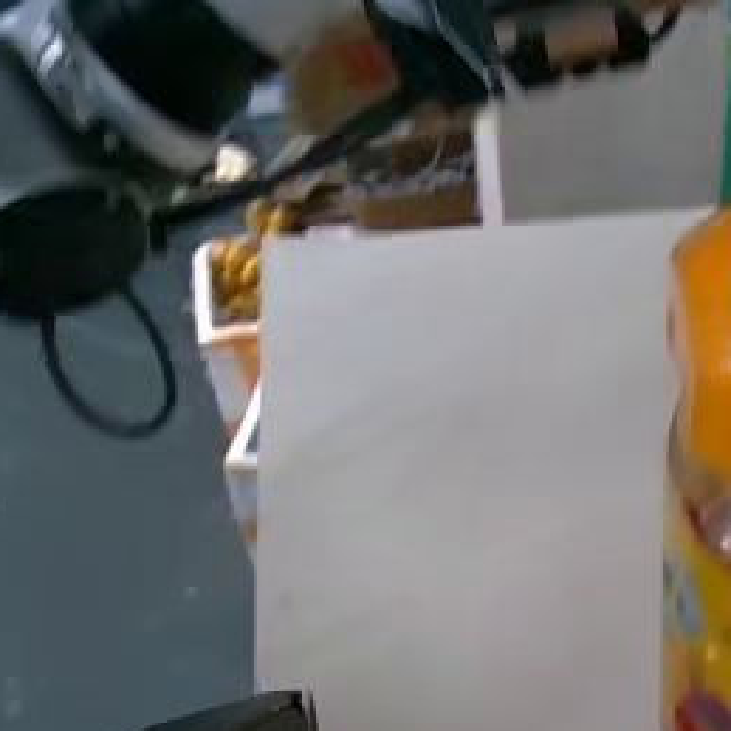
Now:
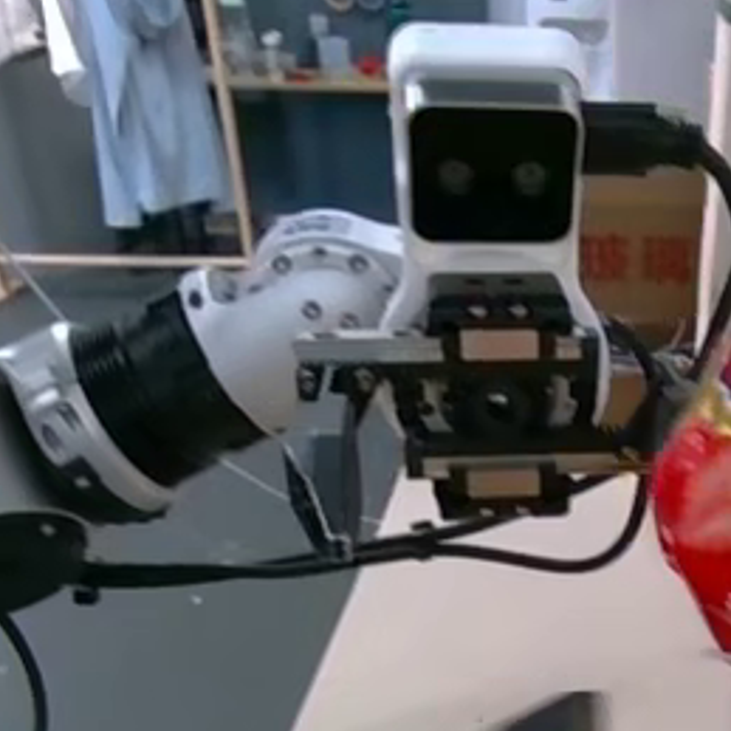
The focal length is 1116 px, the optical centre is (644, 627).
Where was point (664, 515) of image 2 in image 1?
moved
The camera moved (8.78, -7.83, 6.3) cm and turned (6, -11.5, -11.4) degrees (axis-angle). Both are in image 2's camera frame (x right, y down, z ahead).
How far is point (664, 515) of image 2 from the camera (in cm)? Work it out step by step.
In image 1: it moved, so can't triangulate
Depth by eye ~ 9.2 cm
